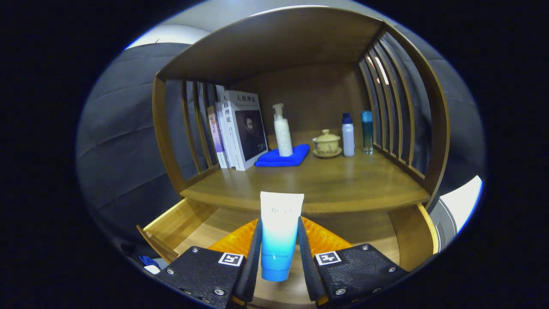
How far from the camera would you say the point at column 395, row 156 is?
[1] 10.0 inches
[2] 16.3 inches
[1] 10.0 inches
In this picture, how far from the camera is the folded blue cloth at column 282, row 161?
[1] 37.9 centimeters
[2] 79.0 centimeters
[1] 37.9 centimeters
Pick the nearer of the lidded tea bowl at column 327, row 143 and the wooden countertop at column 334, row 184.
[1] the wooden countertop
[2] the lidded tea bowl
[1] the wooden countertop
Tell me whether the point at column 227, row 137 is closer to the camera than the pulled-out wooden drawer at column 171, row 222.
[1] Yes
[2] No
[2] No
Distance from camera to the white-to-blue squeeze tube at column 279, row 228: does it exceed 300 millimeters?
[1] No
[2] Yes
[1] No
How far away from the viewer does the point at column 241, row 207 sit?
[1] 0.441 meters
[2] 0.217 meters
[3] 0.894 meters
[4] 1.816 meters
[2] 0.217 meters
